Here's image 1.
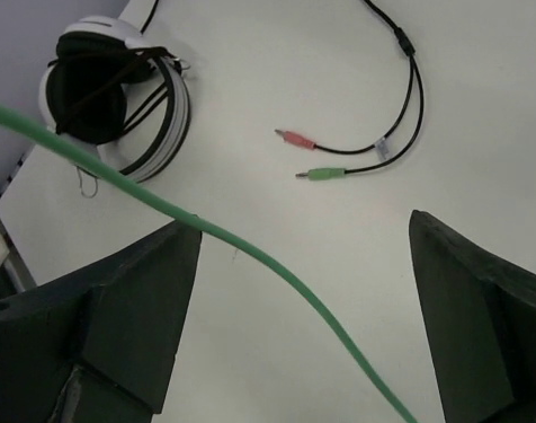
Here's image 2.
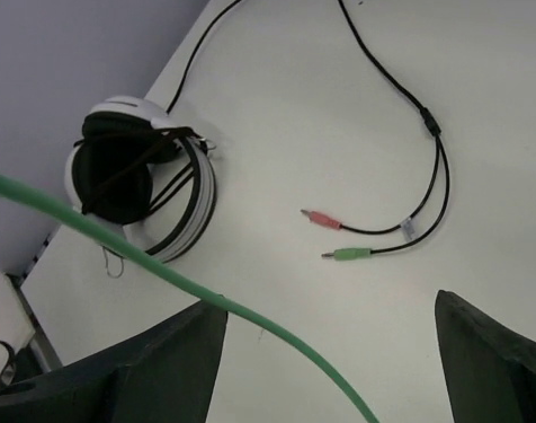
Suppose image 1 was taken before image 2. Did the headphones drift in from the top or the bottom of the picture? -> the top
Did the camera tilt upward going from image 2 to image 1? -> no
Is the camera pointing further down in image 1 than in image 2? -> yes
